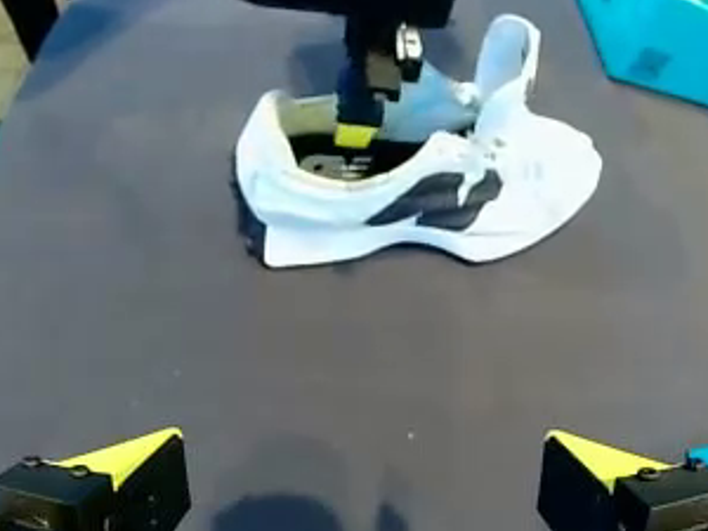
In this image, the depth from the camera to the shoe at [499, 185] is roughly 33.4cm.
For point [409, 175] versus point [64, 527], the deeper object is point [409, 175].
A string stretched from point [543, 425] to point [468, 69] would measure 34.2cm.
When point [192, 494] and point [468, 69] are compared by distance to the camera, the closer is point [192, 494].
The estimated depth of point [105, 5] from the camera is 46.6cm.
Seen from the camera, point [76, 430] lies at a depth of 30.1cm.
